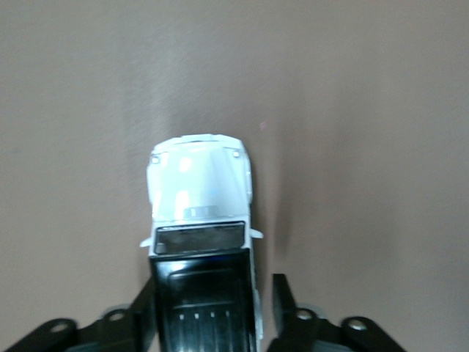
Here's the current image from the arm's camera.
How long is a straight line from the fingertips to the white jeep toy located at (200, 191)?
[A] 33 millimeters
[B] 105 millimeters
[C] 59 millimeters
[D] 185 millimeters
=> [C]
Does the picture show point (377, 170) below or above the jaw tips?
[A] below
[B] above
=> [B]
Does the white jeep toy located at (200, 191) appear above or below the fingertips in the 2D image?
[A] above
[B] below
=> [A]
